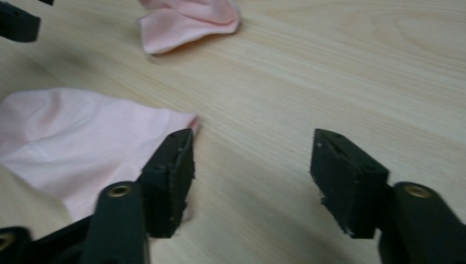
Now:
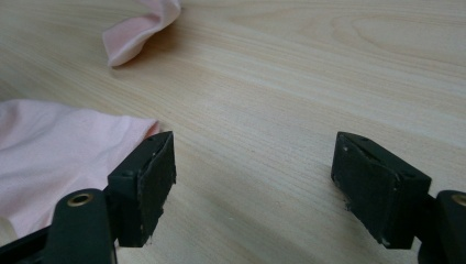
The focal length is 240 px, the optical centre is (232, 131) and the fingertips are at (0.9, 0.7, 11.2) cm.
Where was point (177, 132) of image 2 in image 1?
[215, 127]
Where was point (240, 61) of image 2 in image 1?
[277, 58]
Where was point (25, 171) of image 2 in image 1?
[75, 158]
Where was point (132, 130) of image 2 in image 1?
[172, 123]
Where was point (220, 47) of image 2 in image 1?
[257, 43]
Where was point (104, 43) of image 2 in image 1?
[142, 34]
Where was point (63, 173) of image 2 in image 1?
[108, 162]
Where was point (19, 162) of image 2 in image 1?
[68, 149]
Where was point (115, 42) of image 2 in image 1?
[152, 34]
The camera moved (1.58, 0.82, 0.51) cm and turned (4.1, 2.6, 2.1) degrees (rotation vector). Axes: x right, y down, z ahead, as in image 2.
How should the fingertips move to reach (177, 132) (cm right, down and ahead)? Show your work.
Same point in image 1: (215, 127)
Lens distortion: small
Corrected for the turn = (215, 127) rotated by (-4.1, -2.6, -2.1) degrees = (204, 145)
Parallax in x = 204 - 177 = 27 px
Pixels from centre = 204 - 232 = -28 px
Depth = (focal length * move right - pixels from centre * move ahead) / parallax = (240 * 1.58 - (-28) * 0.51) / 27 = (379.2 - (-14.28)) / 27 = 393.48 / 27 = 14.6 cm
Right of the camera = (x - centre x) * depth / focal length = (177 - 232) * 14.6 / 240 = -3.3 cm
Down from the camera = (y - centre y) * depth / focal length = (132 - 131) * 14.6 / 240 = 0.1 cm
From the fingertips = (right, down, depth) - fingertips = (-3.3, 0.1, 14.6) - (0.9, 0.7, 11.2) = (-4.2, -0.6, 3.4) cm
Would closing now pinch that exact spot? no
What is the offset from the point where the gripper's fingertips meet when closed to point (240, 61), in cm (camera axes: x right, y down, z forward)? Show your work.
Same point in image 1: (277, 58)
Lens distortion: small
Corrected for the turn = (277, 58) rotated by (-4.1, -2.6, -2.1) degrees = (263, 75)
Parallax in x = 263 - 240 = 23 px
Pixels from centre = 263 - 232 = 31 px
Depth = (focal length * move right - pixels from centre * move ahead) / parallax = (240 * 1.58 - 31 * 0.51) / 23 = (379.2 - 15.81) / 23 = 363.39 / 23 = 15.8 cm
Right of the camera = (x - centre x) * depth / focal length = (240 - 232) * 15.8 / 240 = 0.5 cm
Down from the camera = (y - centre y) * depth / focal length = (61 - 131) * 15.8 / 240 = -4.6 cm
From the fingertips = (right, down, depth) - fingertips = (0.5, -4.6, 15.8) - (0.9, 0.7, 11.2) = (-0.4, -5.3, 4.6) cm
Would closing now pinch that exact spot? no
